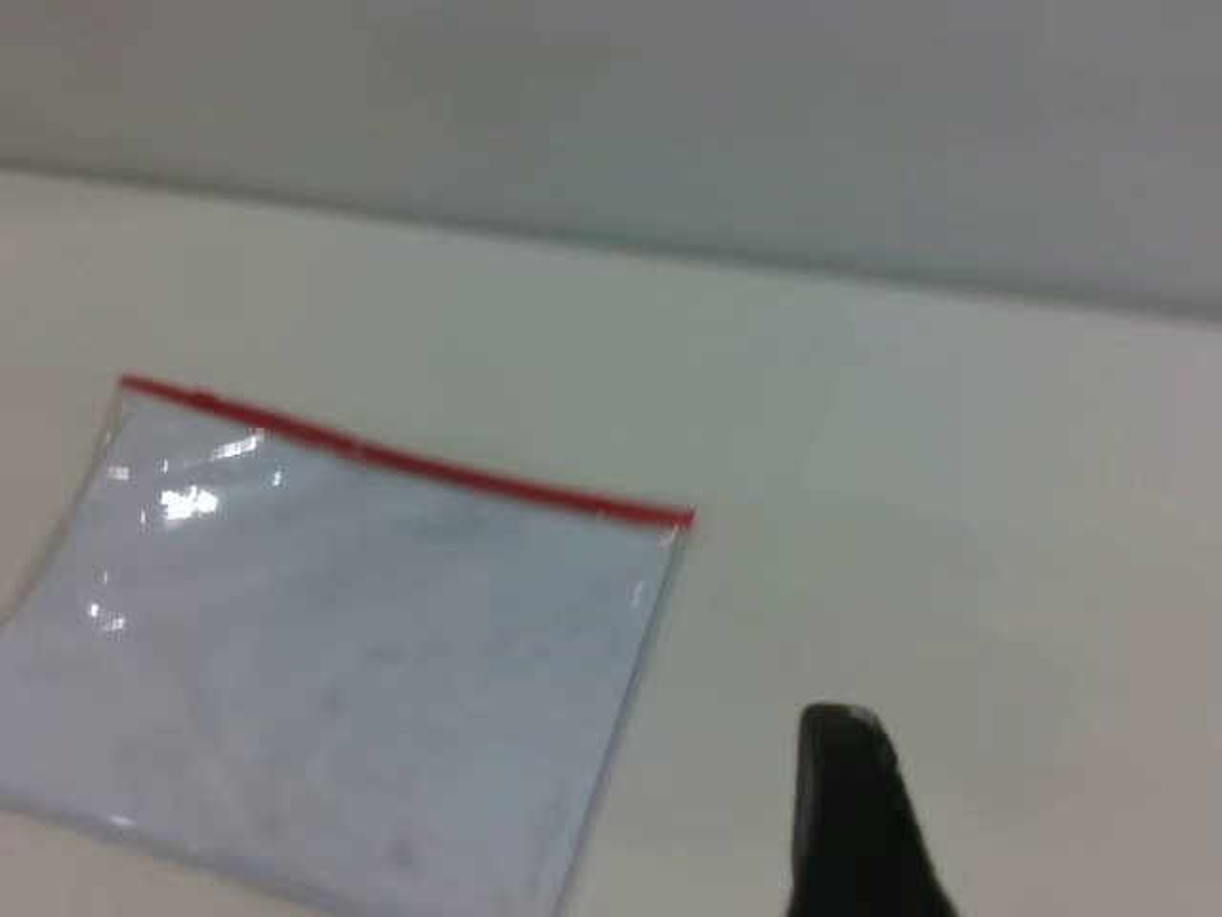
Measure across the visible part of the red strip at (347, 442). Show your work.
True size ≈ 31.8 cm
Endpoints: (150, 395), (690, 524)
Apparent size = √((690 − 150)² + (524 − 395)²) = 555 px
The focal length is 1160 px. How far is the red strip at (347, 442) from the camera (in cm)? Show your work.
Distance from the camera = focal length × true size / apparent size = 1160 × 31.8 / 555 = 66.5 cm
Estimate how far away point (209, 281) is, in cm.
72.1
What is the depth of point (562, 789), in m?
0.506
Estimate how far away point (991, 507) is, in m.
0.585
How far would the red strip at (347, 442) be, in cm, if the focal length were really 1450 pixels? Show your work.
Distance from the camera = focal length × true size / apparent size = 1450 × 31.8 / 555 = 83.1 cm
